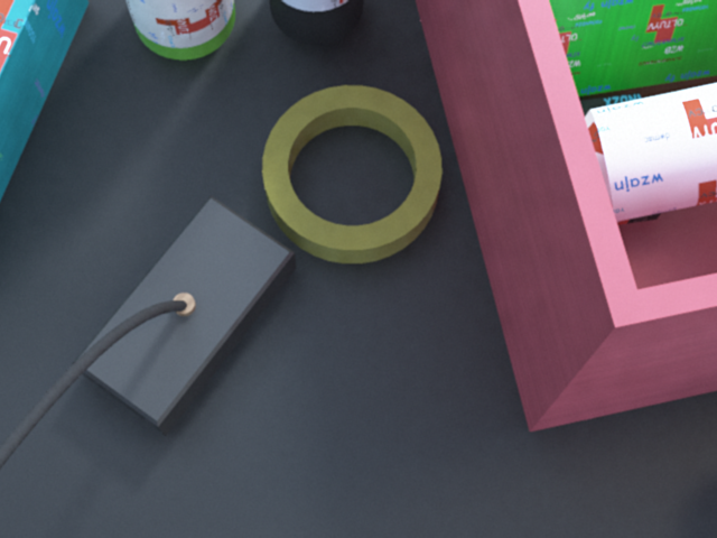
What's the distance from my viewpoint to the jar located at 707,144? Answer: 59.3 centimetres
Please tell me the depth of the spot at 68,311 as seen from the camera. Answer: 66.8 centimetres
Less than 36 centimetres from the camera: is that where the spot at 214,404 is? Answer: Nope
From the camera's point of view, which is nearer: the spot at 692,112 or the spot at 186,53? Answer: The spot at 692,112
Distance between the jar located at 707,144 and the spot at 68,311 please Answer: 37.1 centimetres
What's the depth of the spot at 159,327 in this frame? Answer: 63.2 centimetres
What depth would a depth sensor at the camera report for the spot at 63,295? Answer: 67.1 centimetres
